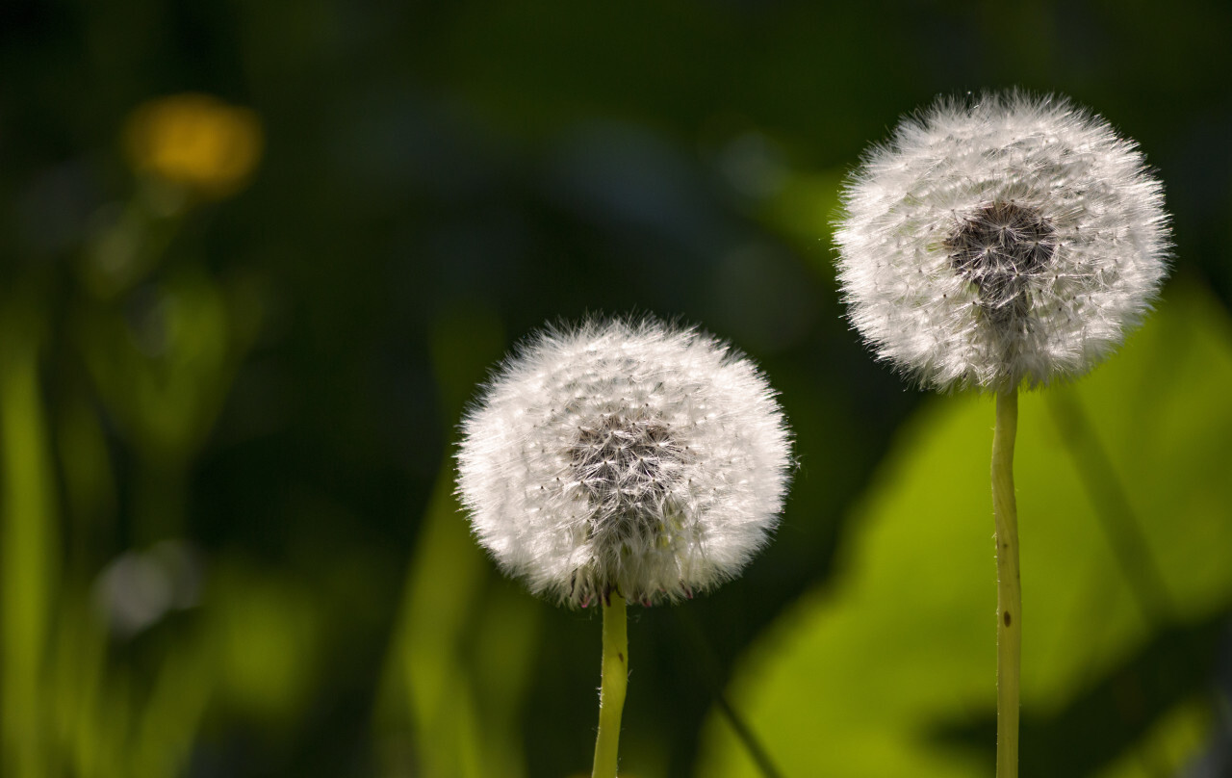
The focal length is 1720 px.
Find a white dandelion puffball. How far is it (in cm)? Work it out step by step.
Pixel: (625, 462)
Opposite edges: (460, 475), (787, 451)
Size in pixels = sqrt((787 - 460)**2 + (475 - 451)**2) = 328 px
Physical size ~ 4.5 cm
Depth = focal length * physical size / size in pixels = 1720 * 4.5 / 328 = 23.6 cm
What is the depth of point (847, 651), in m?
0.311
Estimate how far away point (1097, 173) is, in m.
0.228
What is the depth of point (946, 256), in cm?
22.8
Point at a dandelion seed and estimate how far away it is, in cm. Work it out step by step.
Pixel: (1001, 242)
Opposite edges: (840, 276), (1163, 210)
Size in pixels = sqrt((1163 - 840)**2 + (276 - 210)**2) = 330 px
Physical size ~ 4.3 cm
Depth = focal length * physical size / size in pixels = 1720 * 4.3 / 330 = 22.4 cm
